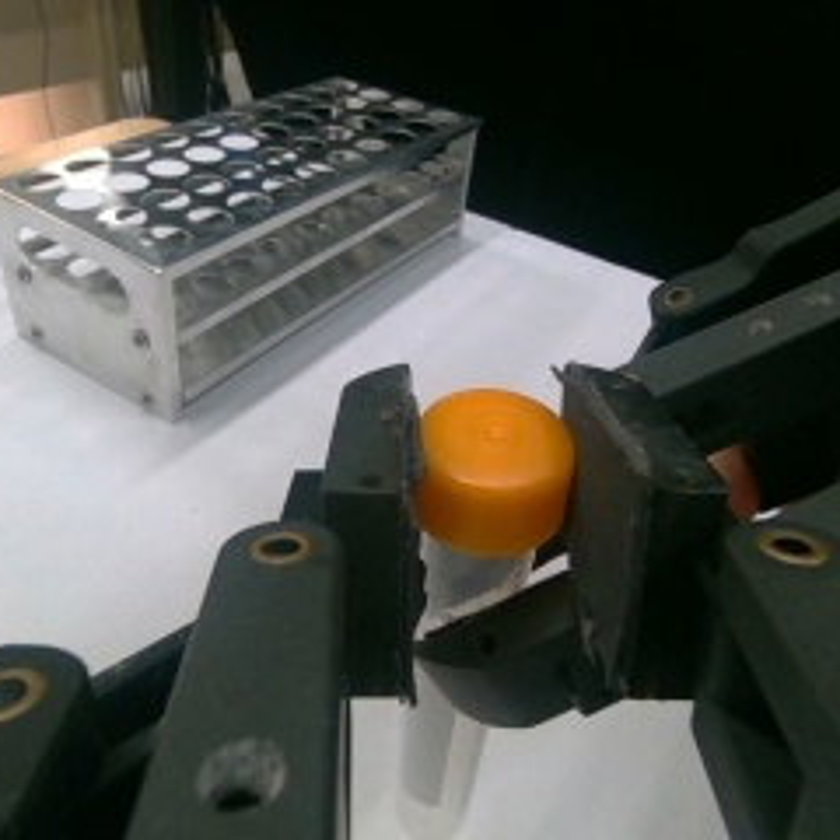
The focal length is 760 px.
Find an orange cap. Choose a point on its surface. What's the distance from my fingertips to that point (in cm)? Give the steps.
Where the fingertips would meet: at (475, 433), depth ≈ 11.2 cm
Orange cap: at (498, 446), depth ≈ 9.7 cm
Ahead = object depth - fingertip depth = 9.7 - 11.2 = -1.5 cm
Right of the fingertips ≈ 0.2 cm
Down from the fingertips ≈ 0.1 cm
Distance = √(ahead² + right² + down²) = √((-1.5)² + 0.2² + 0.1²) = 1.5 cm
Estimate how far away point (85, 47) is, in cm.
159.2
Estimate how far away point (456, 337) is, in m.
0.389
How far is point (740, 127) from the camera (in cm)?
86.8
